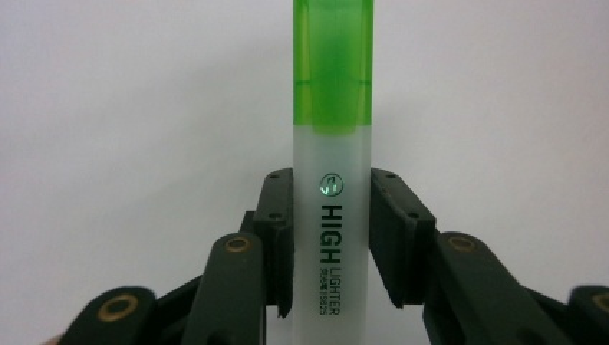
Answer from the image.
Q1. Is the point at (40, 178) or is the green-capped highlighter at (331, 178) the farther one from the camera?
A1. The point at (40, 178)

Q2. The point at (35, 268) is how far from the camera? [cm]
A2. 13.9 cm

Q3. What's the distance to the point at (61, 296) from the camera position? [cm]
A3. 13.7 cm

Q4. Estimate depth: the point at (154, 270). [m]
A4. 0.141 m

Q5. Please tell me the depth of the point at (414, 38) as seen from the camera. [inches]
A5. 7.0 in

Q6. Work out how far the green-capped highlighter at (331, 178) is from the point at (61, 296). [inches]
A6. 5.4 in

